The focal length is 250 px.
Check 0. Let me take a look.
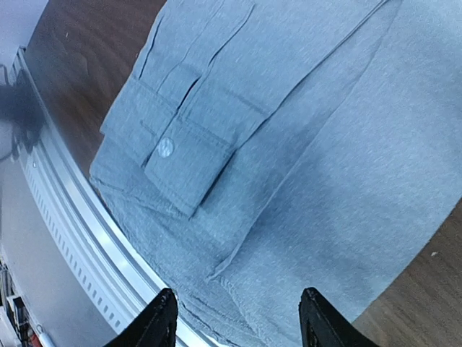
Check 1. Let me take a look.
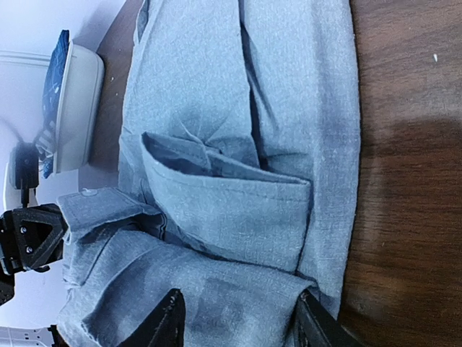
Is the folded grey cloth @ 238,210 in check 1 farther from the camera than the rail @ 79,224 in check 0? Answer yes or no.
no
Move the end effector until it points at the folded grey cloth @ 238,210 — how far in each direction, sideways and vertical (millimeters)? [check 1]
0 mm left / 34 mm up
